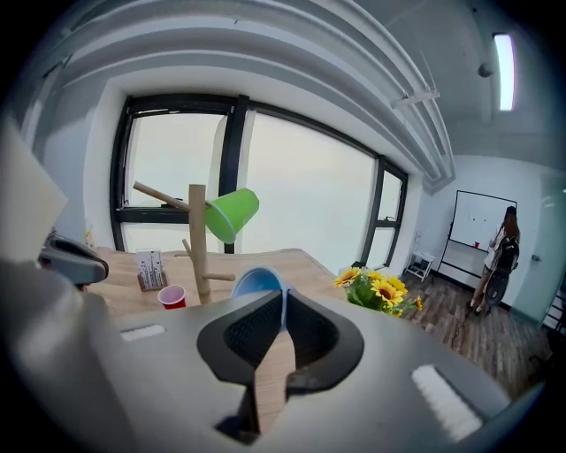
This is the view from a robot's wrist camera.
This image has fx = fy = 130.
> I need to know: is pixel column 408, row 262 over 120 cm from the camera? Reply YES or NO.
YES
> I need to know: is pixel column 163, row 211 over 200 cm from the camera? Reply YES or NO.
NO
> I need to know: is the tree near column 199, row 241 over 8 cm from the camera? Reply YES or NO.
YES
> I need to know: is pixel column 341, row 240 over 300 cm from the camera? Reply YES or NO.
NO
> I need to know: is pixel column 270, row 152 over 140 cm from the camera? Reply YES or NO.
NO
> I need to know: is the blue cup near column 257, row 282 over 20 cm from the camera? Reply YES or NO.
NO
